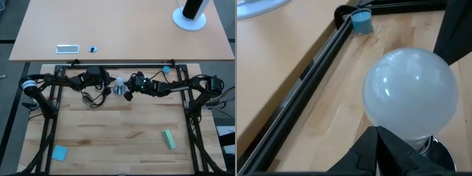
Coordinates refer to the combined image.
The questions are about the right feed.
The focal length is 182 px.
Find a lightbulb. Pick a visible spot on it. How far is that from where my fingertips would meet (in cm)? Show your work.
Where the fingertips would meet: pixel (377, 134), depth ≈ 11.0 cm
Lightbulb: pixel (410, 92), depth ≈ 10.2 cm
Ahead = object depth - fingertip depth = 10.2 - 11.0 = -0.8 cm
Right of the fingertips ≈ 1.8 cm
Down from the fingertips ≈ -2.5 cm
Straight-line distance = √(ahead² + right² + down²) = √((-0.8)² + 1.8² + (-2.5)²) = 3.2 cm
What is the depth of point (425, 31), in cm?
40.2
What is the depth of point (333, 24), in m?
0.525
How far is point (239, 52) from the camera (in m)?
0.495
